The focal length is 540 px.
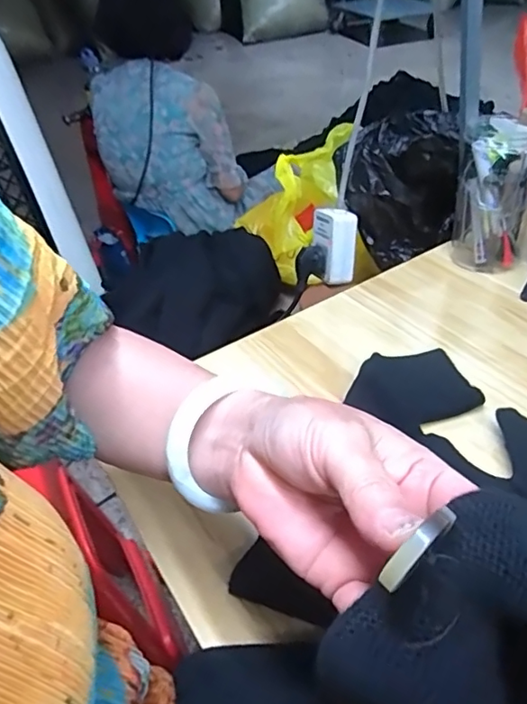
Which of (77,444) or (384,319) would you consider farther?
(384,319)

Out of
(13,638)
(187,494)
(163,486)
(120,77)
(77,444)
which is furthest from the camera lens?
(120,77)

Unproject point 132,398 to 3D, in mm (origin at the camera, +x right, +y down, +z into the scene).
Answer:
(-69, 26, 305)

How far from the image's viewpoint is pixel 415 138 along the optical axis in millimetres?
634

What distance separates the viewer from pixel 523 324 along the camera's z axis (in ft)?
1.744

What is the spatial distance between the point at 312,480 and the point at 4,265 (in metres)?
0.144

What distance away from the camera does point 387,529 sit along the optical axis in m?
0.152

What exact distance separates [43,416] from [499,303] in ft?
1.567

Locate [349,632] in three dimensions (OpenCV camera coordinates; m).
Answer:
(0.026, 0.081, 0.153)

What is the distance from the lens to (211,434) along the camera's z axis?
257 mm

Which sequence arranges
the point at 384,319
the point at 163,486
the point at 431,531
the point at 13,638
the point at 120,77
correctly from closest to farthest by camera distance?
the point at 431,531
the point at 13,638
the point at 163,486
the point at 384,319
the point at 120,77

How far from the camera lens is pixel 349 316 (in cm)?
58.0

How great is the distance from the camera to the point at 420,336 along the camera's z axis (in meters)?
0.538

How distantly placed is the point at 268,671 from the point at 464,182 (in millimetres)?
510

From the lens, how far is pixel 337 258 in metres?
0.689

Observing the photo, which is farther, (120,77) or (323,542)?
(120,77)

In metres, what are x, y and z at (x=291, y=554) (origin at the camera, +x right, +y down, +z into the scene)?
(0.012, 0.078, 0.205)

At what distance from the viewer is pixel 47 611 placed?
209mm

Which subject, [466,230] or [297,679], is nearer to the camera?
[297,679]

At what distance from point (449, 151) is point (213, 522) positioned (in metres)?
0.513

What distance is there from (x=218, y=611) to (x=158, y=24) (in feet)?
4.891

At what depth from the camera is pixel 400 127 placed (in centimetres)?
63.9

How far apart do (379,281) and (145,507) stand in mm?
365
